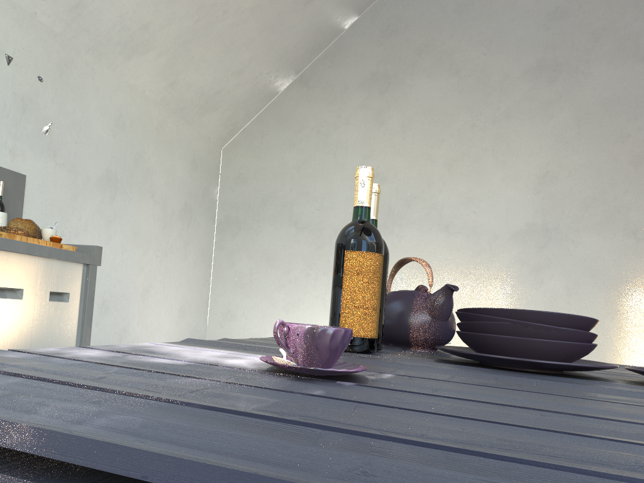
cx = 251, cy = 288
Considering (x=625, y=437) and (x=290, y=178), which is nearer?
(x=625, y=437)

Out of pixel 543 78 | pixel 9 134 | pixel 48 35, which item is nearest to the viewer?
pixel 9 134

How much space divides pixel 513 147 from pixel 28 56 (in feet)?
11.7

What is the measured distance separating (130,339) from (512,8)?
158 inches

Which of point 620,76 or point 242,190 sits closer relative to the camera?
point 620,76

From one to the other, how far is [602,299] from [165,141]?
3509 mm

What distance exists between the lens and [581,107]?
4.20m

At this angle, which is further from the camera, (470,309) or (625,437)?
(470,309)

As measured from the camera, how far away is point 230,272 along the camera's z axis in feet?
17.1

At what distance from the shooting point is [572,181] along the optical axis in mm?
4186

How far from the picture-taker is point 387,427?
0.35 m

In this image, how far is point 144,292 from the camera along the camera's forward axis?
4232 mm

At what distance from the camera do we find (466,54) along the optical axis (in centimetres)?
453

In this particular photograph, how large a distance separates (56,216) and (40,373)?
10.1 ft

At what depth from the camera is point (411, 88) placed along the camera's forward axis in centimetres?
468

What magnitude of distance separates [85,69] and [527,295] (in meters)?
3.56

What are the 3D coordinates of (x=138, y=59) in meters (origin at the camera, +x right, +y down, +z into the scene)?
(-0.77, -1.57, 3.77)

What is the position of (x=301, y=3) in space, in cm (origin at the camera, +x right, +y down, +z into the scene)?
(39, -222, 429)

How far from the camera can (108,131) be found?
3.71 m

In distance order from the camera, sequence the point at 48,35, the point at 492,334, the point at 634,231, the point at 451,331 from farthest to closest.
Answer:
1. the point at 634,231
2. the point at 48,35
3. the point at 451,331
4. the point at 492,334

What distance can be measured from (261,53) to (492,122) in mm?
1946

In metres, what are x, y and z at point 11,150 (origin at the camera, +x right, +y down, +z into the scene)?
(-1.30, -0.74, 2.97)

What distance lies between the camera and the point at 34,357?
532 millimetres
